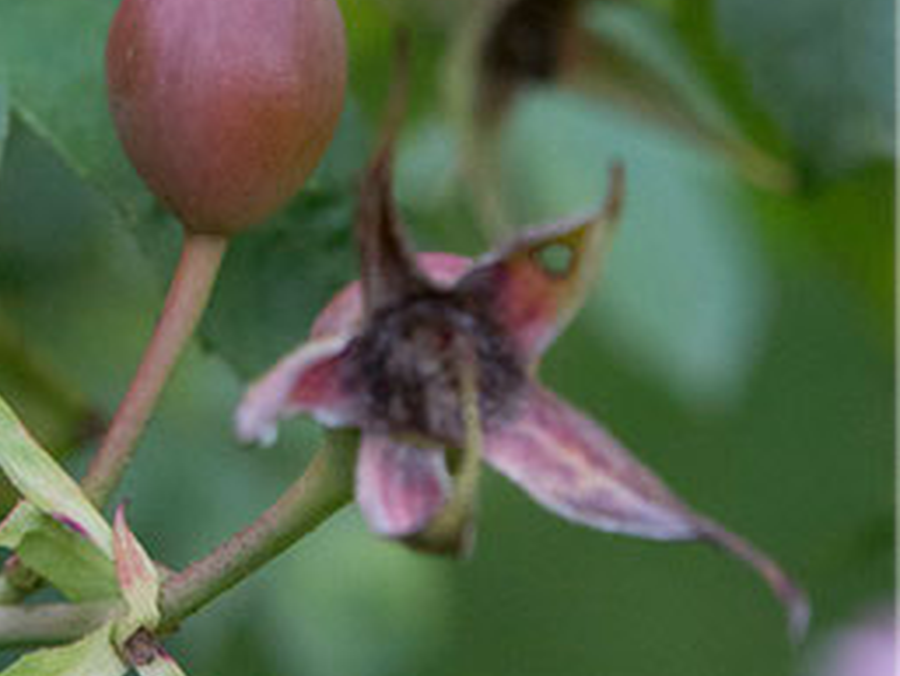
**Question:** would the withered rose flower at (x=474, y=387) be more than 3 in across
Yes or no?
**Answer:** no

